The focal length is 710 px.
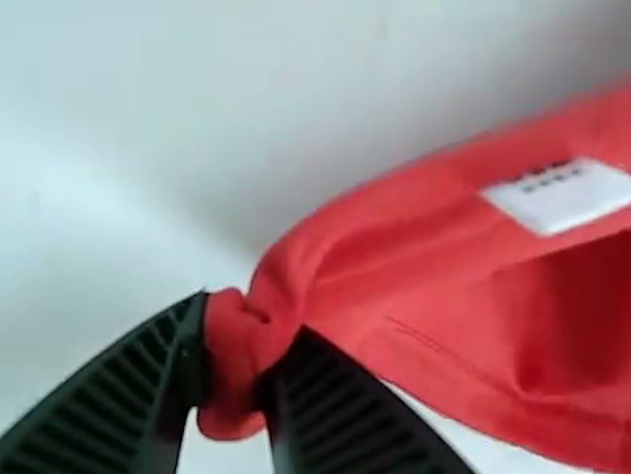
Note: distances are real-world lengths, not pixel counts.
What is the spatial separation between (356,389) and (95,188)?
141mm

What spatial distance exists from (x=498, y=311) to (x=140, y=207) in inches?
4.35

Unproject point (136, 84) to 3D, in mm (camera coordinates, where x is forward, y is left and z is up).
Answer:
(208, 53, 45)

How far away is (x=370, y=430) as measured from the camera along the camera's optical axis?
98 mm

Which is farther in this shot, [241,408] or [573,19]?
[573,19]

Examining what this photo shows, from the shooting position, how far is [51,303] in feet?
0.77

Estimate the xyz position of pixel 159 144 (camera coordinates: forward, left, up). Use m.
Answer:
(0.215, 0.048, 0.028)

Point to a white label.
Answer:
(564, 196)

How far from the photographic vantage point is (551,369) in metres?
0.20

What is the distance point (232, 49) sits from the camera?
0.673ft

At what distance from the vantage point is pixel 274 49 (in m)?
0.20

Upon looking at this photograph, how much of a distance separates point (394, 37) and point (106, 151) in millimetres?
93

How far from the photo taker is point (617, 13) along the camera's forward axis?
207 mm

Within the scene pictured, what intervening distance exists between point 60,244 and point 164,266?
3.5cm

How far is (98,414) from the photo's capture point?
0.10 metres

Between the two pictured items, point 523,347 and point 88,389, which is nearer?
point 88,389

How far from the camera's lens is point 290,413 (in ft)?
0.34
